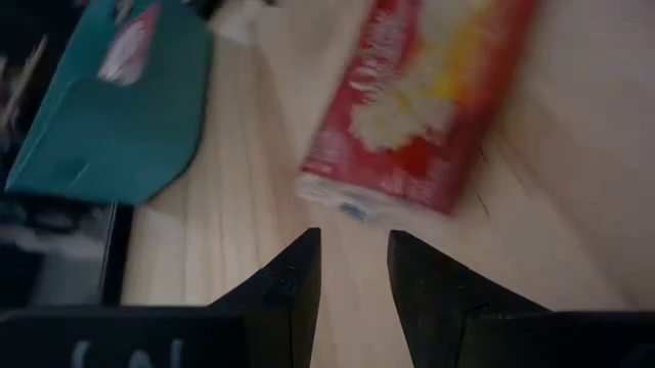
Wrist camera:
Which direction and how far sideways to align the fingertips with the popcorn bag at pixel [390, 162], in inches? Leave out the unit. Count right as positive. +0.7
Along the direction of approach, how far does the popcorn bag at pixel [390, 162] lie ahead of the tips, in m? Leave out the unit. 0.054
